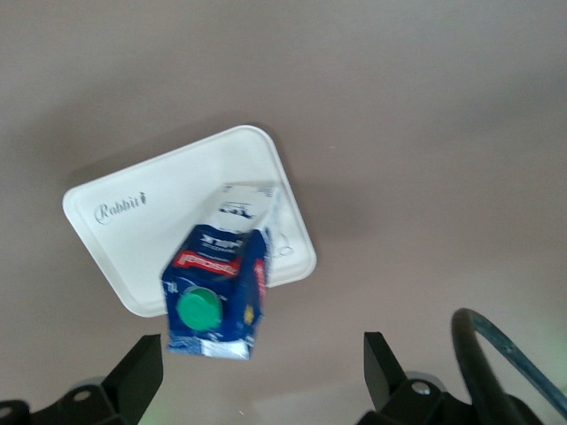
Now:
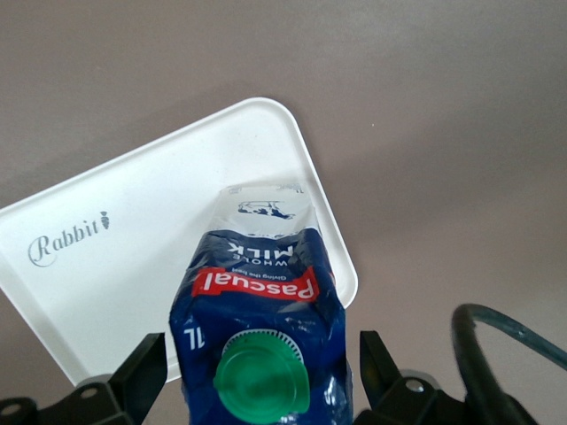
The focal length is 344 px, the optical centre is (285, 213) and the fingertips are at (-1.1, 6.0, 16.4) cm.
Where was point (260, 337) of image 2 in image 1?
[201, 291]
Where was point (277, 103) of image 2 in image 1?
[261, 130]
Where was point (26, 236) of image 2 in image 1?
[93, 203]
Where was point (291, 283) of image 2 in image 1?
[229, 265]
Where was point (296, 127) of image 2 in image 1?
[273, 148]
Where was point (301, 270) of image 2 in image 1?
[237, 257]
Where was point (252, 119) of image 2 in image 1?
[242, 139]
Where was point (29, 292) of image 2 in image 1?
[95, 239]
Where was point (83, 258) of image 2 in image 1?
[128, 221]
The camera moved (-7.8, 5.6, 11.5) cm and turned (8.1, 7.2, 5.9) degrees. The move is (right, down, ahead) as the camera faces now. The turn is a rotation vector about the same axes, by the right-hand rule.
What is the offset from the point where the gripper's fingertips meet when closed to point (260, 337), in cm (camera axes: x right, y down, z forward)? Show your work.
In image 1: (201, 291)
Lens distortion: small
With the camera's turn undone = (201, 291) rotated by (-8.1, -7.2, -5.9) degrees = (160, 360)
Shift in x = 160 - 260 = -100 px
Pixels from centre = 160 - 285 = -125 px
Depth = (focal length * move right - pixels from centre * move ahead) / shift = (344 * (-7.8) - (-125) * 11.5) / (-100) = (-2683.2 - (-1437.5)) / (-100) = -1245.7 / (-100) = 12.5 cm
Right of the camera = (x - centre x) * depth / focal length = (260 - 285) * 12.5 / 344 = -0.9 cm
Down from the camera = (y - centre y) * depth / focal length = (337 - 213) * 12.5 / 344 = 4.5 cm
Offset = (right, down, depth) - fingertips = (-0.9, 4.5, 12.5) - (-1.1, 6.0, 16.4) = (0.2, -1.5, -3.9) cm
Between the fingers? no
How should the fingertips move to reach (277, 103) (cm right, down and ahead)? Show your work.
In image 1: (261, 130)
Lens distortion: small
With the camera's turn undone = (261, 130) rotated by (-8.1, -7.2, -5.9) degrees = (212, 184)
Shift in y = 184 - 103 = 81 px
Pixels from centre = 184 - 213 = -29 px
Depth = (focal length * move down - pixels from centre * move ahead) / shift = (344 * 5.6 - (-29) * 11.5) / 81 = (1926.4 - (-333.5)) / 81 = 2259.9 / 81 = 27.9 cm
Right of the camera = (x - centre x) * depth / focal length = (277 - 285) * 27.9 / 344 = -0.6 cm
Down from the camera = (y - centre y) * depth / focal length = (103 - 213) * 27.9 / 344 = -8.9 cm
Offset = (right, down, depth) - fingertips = (-0.6, -8.9, 27.9) - (-1.1, 6.0, 16.4) = (0.5, -14.9, 11.5) cm
Between the fingers? no
